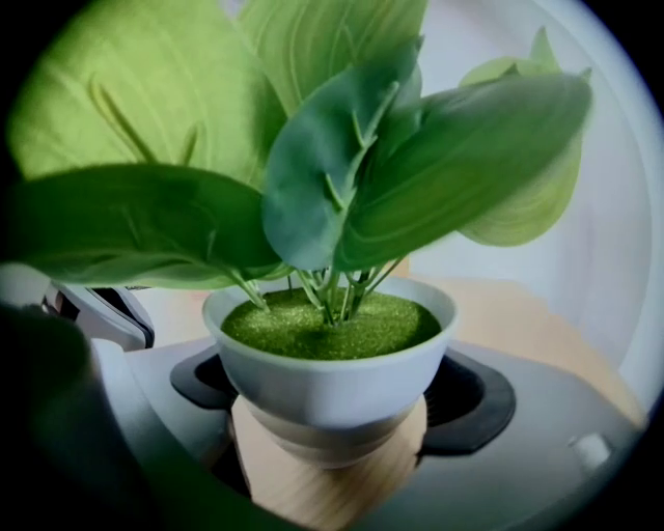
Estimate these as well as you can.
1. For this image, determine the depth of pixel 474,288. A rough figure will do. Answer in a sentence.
The camera sees pixel 474,288 at a depth of 12 in.
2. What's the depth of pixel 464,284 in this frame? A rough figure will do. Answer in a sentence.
Measured from the camera, pixel 464,284 is 14 in away.
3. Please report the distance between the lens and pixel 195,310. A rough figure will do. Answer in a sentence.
Pixel 195,310 lies at roughly 10 in from the camera.
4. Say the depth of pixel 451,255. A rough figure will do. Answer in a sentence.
The photo places pixel 451,255 at a depth of 17 in.
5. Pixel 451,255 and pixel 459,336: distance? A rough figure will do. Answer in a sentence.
Taking depth into account, pixel 451,255 and pixel 459,336 are 15 in apart.
